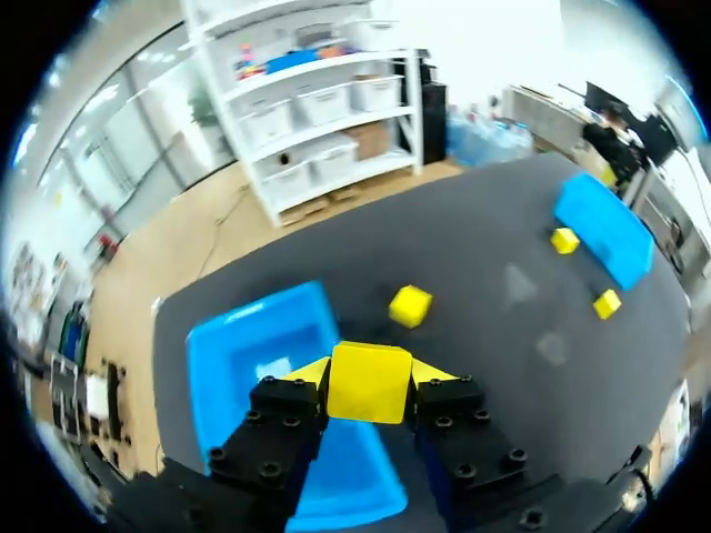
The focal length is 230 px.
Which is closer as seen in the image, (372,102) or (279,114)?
(279,114)

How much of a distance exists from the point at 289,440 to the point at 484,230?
1.220ft

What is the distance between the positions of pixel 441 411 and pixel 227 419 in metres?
0.246

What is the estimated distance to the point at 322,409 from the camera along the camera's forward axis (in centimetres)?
8.2

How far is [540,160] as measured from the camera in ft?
1.532

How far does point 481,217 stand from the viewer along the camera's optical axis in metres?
0.356

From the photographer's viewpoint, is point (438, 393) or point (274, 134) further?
point (274, 134)

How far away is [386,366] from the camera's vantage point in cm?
8.9

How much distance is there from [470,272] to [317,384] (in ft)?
0.886

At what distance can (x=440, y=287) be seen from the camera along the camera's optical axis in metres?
0.290

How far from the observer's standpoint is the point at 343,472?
0.173 m

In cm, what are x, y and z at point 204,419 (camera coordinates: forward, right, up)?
(15.5, -16.0, -14.7)

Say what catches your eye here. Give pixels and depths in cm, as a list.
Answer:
- yellow cube (370, 373): 8.9 cm

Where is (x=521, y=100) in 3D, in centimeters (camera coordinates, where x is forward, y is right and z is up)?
(175.8, 185.8, 205.1)

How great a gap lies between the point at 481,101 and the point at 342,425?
107.24 inches

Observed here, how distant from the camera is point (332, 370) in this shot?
90 millimetres

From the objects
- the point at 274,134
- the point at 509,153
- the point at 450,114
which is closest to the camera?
the point at 274,134

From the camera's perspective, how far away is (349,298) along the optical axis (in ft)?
0.975
